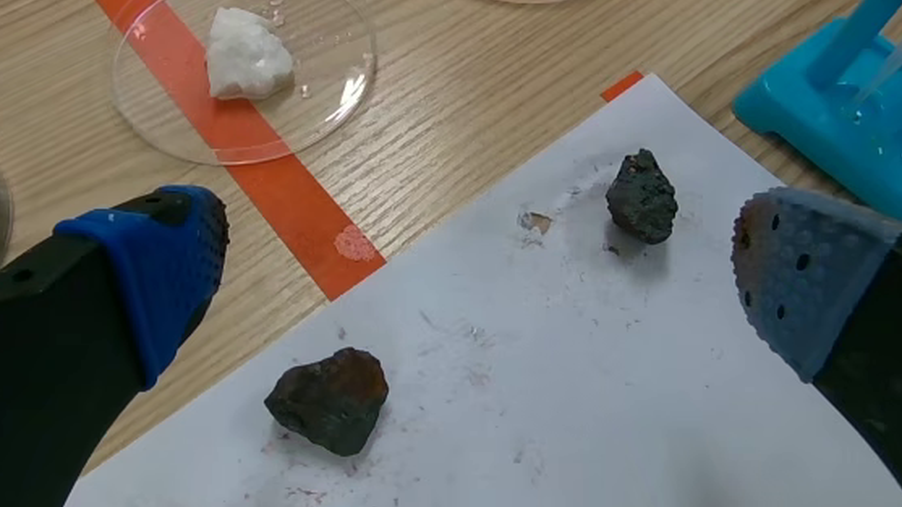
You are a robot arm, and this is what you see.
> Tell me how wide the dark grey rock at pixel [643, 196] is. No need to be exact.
The width across the dark grey rock at pixel [643, 196] works out to 18 mm.
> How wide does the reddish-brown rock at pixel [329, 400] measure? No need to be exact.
The reddish-brown rock at pixel [329, 400] has a width of 24 mm.
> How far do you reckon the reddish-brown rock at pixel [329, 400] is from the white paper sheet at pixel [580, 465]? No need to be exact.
The estimated distance from the white paper sheet to the reddish-brown rock at pixel [329, 400] is 65 mm.
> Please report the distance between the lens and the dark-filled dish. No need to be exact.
The camera depth at the dark-filled dish is 189 mm.
